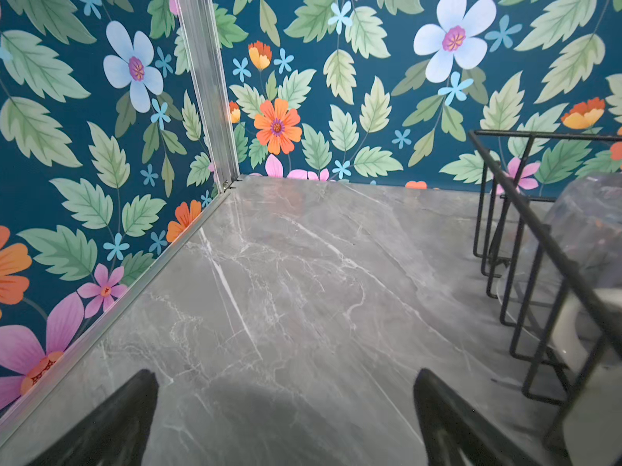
Does the point at (x=573, y=18) lie beyond 6 inches of the camera? yes
Depth comparison between the point at (x=192, y=18) and the point at (x=221, y=146): which is farther? the point at (x=221, y=146)
distance camera the point at (x=218, y=108)
Roughly is fine. Don't use digits. seventeen inches
Can you tell how far the point at (x=449, y=297) is from the camera? Roughly is fine. Don't use digits. ten inches
Taking depth into account, what's the distance between the point at (x=218, y=108) and the point at (x=528, y=124)? Roughly is fine. Don't use digits. eighteen inches
how far away is the point at (x=245, y=431) from the camera in this shot
Roughly is fine. Don't use digits. seven inches
Give me the range from the camera to the point at (x=528, y=124). Roughly is fine. Don't use digits. fifteen inches
